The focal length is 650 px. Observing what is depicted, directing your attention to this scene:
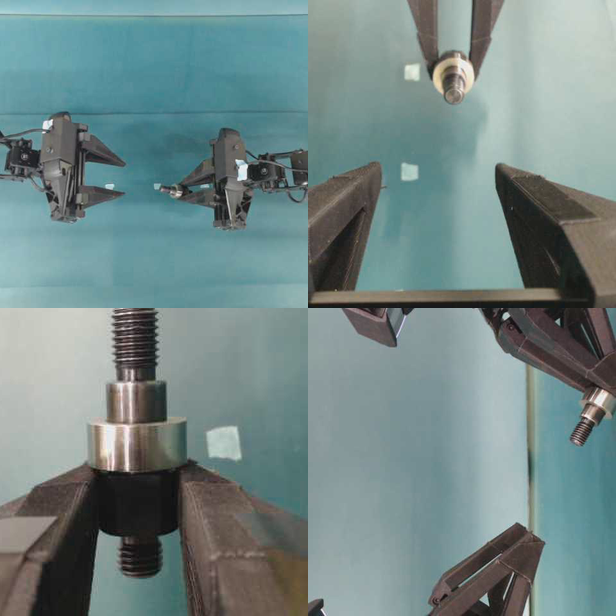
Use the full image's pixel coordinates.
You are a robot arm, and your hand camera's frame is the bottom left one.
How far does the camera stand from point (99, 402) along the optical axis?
24.0 centimetres

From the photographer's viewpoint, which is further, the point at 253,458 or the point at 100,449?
the point at 253,458

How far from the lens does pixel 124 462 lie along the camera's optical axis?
0.453 feet

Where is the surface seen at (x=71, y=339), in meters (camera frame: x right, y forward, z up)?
(-0.031, 0.248, 0.047)

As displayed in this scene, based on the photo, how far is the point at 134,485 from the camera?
0.458 ft

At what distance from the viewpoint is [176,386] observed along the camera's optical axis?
237 mm

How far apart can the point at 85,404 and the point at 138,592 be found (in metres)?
0.071

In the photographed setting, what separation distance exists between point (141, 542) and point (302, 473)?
96 millimetres

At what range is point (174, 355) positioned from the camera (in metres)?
0.240

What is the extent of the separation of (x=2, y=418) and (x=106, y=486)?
113 millimetres

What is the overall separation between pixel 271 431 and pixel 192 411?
2.9cm

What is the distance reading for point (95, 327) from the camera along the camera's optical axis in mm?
248

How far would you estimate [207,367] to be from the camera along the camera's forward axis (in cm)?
23.9

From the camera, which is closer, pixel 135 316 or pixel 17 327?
pixel 135 316

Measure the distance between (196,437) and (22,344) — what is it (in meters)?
0.077

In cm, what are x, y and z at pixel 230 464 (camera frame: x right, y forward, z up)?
(2.7, 22.9, -0.1)

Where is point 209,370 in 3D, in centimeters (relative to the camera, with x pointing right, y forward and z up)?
(2.0, 23.8, 3.3)

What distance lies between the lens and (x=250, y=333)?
9.49 inches

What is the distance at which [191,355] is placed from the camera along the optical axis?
24.0cm

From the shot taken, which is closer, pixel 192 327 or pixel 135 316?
pixel 135 316

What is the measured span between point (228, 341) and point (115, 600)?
10.2cm
